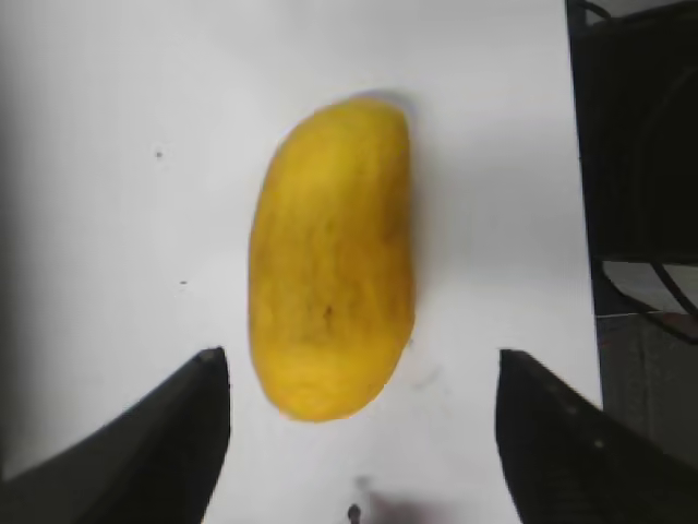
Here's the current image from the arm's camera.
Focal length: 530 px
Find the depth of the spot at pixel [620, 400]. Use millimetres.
967 millimetres
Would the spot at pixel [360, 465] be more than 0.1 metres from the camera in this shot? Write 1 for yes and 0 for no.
1
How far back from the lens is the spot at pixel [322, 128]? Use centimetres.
19.7 centimetres
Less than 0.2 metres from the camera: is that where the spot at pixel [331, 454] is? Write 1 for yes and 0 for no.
0
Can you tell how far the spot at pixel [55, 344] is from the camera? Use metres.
0.263 metres
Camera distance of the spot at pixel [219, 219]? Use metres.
0.243 metres
